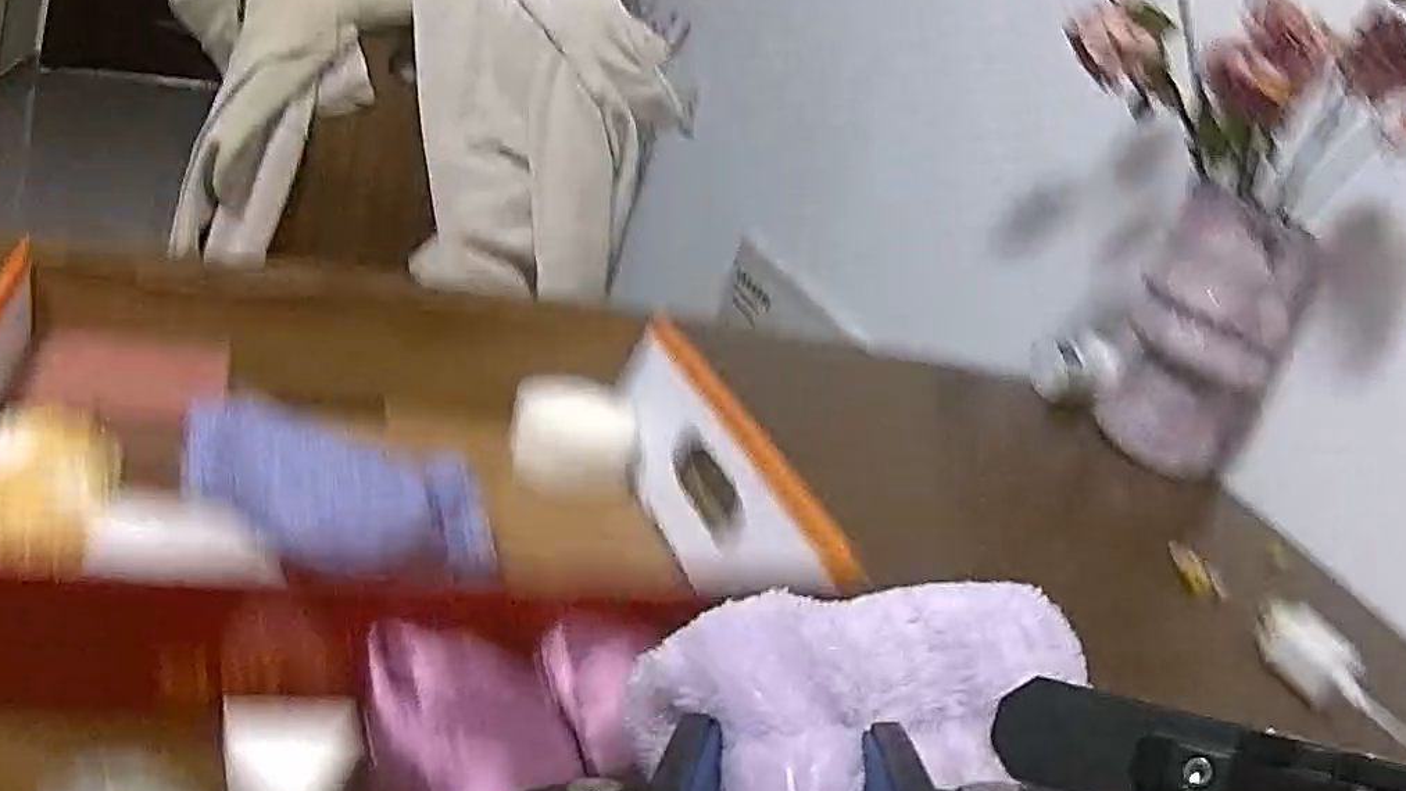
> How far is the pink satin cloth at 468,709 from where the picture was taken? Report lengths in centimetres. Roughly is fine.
28 cm
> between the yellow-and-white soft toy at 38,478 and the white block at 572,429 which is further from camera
The white block
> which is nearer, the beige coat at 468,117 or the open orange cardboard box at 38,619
The open orange cardboard box
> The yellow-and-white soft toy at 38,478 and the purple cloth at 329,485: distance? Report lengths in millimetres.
109 mm
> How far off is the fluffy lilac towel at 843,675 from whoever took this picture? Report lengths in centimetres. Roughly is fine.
16 cm
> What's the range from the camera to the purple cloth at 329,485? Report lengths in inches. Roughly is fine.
14 in
